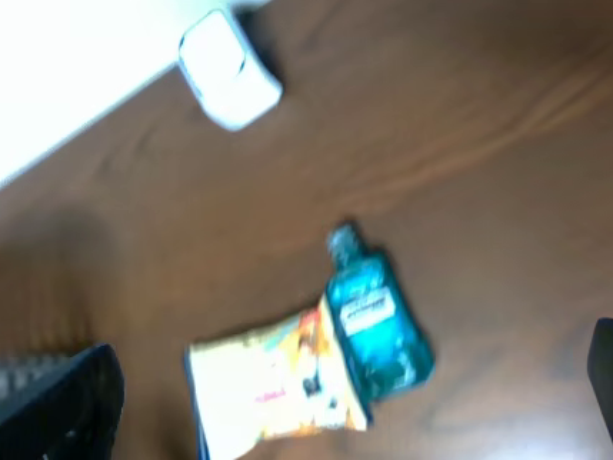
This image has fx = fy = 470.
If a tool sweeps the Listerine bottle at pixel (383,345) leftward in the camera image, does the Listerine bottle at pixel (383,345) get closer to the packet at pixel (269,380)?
Yes
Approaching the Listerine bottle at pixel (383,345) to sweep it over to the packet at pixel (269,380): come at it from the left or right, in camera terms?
Right
